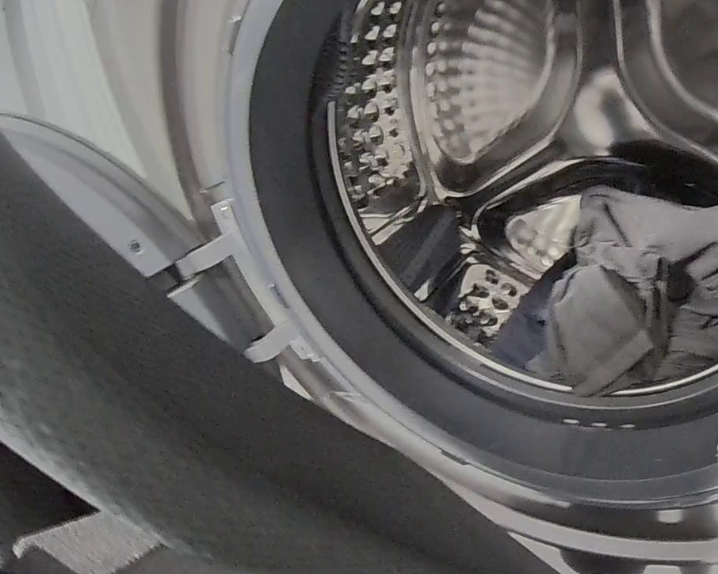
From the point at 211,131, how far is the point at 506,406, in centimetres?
approx. 27.1 cm
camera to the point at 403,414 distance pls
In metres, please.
approx. 0.289 m
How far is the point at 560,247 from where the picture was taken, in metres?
approx. 0.449 m
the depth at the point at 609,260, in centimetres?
approx. 26.7 cm
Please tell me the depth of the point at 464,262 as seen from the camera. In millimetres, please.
approx. 520 mm
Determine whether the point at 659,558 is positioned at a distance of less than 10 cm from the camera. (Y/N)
N
